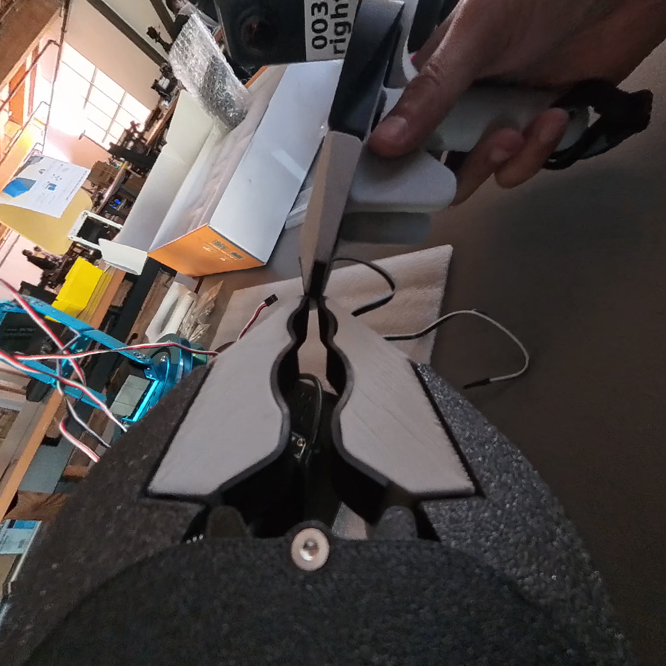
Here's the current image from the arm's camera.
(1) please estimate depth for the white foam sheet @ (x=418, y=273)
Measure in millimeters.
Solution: 251 millimeters
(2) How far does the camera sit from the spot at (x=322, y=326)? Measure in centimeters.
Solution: 13 centimeters
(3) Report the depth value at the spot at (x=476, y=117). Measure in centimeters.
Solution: 16 centimeters
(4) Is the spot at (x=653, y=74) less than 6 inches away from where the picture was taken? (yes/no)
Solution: No
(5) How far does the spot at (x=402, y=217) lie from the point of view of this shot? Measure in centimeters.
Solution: 18 centimeters
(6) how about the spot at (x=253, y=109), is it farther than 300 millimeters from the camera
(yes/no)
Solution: Yes
